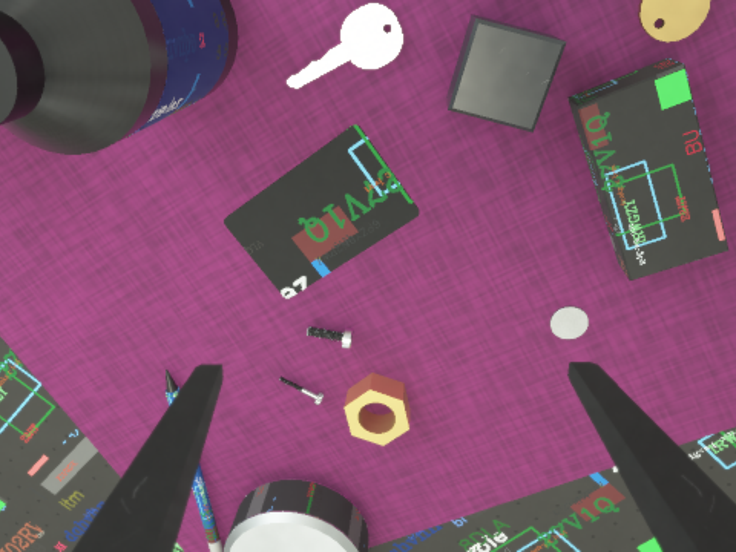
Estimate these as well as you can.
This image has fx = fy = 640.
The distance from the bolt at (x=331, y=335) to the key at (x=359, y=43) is 14.5cm.
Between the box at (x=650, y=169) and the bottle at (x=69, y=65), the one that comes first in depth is the bottle.
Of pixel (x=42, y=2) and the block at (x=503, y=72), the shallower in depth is pixel (x=42, y=2).
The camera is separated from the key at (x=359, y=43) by 28.2cm.
